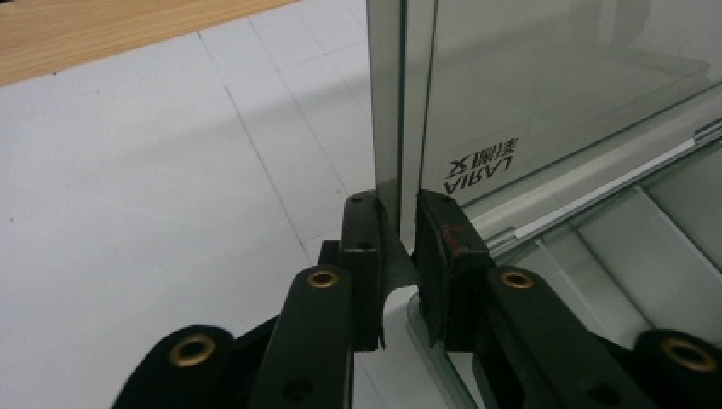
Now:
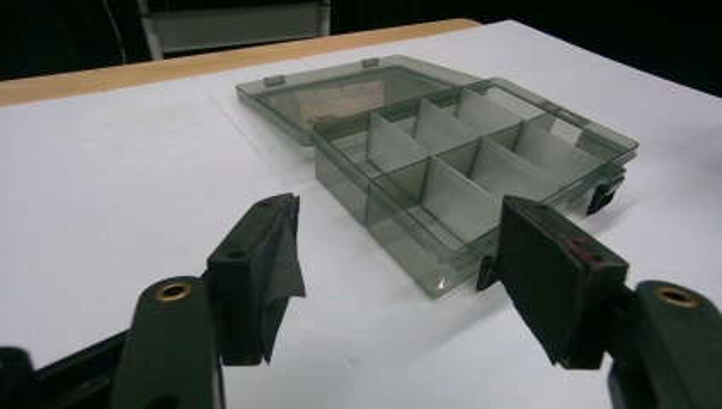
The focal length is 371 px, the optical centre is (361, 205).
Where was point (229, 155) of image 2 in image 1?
[255, 256]
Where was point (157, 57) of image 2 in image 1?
out of view
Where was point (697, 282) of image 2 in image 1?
out of view
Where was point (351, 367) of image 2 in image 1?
out of view
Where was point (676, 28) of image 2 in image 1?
out of view
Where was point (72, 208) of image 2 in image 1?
out of view
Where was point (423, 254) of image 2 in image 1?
out of view
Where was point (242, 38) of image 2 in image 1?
out of view
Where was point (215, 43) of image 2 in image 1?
out of view
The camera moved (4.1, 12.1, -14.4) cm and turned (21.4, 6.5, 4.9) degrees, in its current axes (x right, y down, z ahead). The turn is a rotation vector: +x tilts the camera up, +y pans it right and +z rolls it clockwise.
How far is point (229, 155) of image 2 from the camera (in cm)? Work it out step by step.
In image 1: (255, 256)
Lens distortion: small
Corrected for the turn = (255, 256) rotated by (-21.4, -6.5, -4.9) degrees = (200, 432)
Parallax in y = 432 − 155 = 277 px
Pixels from centre = 432 − 205 = 227 px
Depth = (focal length × move down − pixels from centre × move ahead) ÷ parallax = (371 × 12.1 − 227 × (-14.4)) ÷ 277 = (4489.1 − (-3268.8)) ÷ 277 = 7757.9 ÷ 277 = 28.0 cm
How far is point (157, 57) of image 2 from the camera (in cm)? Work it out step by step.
In image 1: out of view, so can't triangulate
Depth ≈ 146.5 cm
